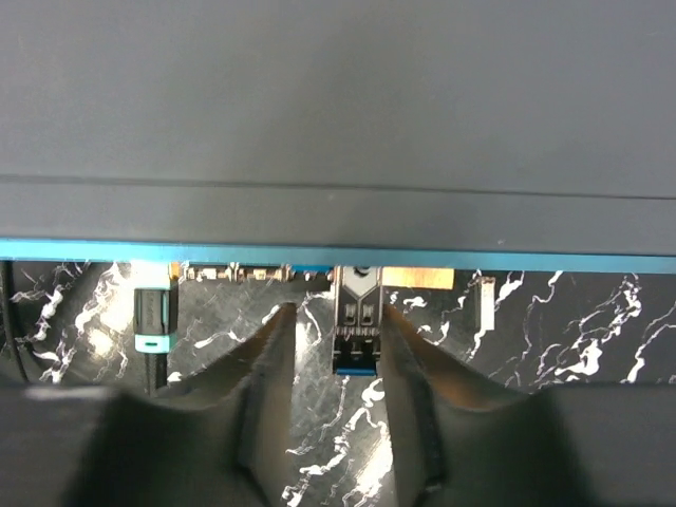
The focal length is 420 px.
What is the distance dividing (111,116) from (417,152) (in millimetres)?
79

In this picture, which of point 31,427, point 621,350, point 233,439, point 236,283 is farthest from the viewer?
point 621,350

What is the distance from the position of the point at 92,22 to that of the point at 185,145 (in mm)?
37

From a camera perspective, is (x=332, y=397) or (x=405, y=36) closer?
(x=405, y=36)

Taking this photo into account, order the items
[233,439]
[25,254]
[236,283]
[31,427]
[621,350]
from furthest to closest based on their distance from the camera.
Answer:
[621,350] > [236,283] > [25,254] > [233,439] > [31,427]

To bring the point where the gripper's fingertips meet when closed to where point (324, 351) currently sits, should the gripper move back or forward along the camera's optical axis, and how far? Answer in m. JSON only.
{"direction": "forward", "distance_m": 0.283}

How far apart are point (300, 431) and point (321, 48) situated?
0.409m

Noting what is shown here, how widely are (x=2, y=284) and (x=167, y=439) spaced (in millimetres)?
471

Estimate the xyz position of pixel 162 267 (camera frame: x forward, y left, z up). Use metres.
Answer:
(0.128, 0.056, -0.003)

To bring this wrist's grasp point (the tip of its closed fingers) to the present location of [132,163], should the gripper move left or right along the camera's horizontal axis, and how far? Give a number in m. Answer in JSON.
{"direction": "left", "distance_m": 0.051}

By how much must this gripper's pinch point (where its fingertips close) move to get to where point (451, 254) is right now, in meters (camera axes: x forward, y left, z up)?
(-0.038, -0.031, 0.020)

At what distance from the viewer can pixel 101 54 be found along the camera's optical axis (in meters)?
0.102

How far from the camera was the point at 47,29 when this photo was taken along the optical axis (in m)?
0.101

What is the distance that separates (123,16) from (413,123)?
78mm

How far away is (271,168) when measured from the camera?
0.349 feet

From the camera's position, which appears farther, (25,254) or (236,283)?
(236,283)

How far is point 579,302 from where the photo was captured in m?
0.451

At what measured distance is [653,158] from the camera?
0.363 ft

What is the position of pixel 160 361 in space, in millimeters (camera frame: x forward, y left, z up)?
(133, 59, -33)

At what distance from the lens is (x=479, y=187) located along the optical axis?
0.109 meters

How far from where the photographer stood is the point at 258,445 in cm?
8.1

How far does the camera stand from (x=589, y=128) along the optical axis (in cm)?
10.9

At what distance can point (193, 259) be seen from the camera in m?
0.107

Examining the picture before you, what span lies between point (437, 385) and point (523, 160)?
0.067 metres

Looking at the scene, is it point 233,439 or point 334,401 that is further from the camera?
point 334,401

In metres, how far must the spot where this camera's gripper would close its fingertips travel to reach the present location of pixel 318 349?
0.293

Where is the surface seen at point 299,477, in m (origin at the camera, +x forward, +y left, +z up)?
(0.439, 0.046, -0.235)
